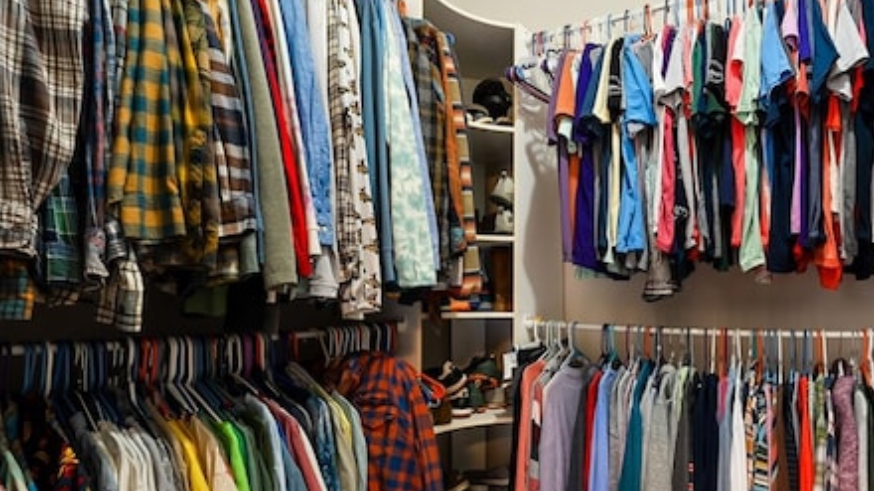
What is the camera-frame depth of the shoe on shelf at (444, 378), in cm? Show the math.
Edge pixels: (430, 387), (460, 368)
Real size across the view ≈ 12.4 cm
Size in the image = sqrt((460 - 430)^2 + (387 - 368)^2) = 36 px
Focal length ≈ 610 px
Depth = focal length * real size / size in the image = 610 * 12.4 / 36 = 210.1 cm
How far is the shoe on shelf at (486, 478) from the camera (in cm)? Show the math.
Edge pixels: (464, 476), (508, 472)
Real size across the view ≈ 18.0 cm
Size in the image = sqrt((508 - 464)^2 + (476 - 472)^2) = 44 px
Depth = focal length * real size / size in the image = 610 * 18.0 / 44 = 249.5 cm
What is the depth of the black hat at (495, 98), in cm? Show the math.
Edge pixels: (495, 77), (495, 120)
Real size across the view ≈ 15.9 cm
Size in the image = 120 - 77 = 43 px
Depth = focal length * real size / size in the image = 610 * 15.9 / 43 = 225.6 cm
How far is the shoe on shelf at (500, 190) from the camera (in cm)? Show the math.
Edge pixels: (505, 169), (505, 210)
Real size across the view ≈ 14.9 cm
Size in the image = 210 - 169 = 41 px
Depth = focal length * real size / size in the image = 610 * 14.9 / 41 = 221.7 cm
